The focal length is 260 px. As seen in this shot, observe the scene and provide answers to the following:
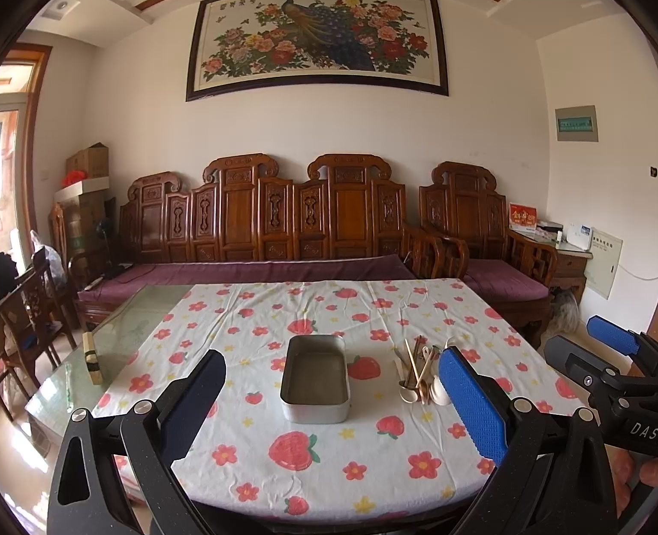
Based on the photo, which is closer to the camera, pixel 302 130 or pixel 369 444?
pixel 369 444

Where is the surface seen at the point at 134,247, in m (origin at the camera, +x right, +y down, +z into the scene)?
(-1.467, -0.160, 1.591)

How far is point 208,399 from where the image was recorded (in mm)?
91

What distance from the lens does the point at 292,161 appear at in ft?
5.177

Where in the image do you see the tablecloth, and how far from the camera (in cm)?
(332, 452), 34.9 cm

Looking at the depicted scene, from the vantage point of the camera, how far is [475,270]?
1.345 m

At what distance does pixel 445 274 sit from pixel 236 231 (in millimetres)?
1252

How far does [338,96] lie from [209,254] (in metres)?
1.330

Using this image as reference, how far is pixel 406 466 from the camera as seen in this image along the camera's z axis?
31.2cm

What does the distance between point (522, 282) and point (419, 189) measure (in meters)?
0.860

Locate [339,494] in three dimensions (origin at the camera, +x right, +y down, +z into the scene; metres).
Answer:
(0.015, 0.323, 0.274)

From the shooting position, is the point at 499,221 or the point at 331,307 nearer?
the point at 331,307

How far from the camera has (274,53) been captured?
1301 millimetres

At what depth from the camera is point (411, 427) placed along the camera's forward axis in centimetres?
38.7

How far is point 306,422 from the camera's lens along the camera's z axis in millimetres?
402

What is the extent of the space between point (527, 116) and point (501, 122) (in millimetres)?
329

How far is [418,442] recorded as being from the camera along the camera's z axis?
13.92 inches

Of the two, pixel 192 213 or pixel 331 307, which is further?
pixel 192 213

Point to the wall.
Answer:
[314,125]

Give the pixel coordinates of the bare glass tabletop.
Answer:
[130,327]
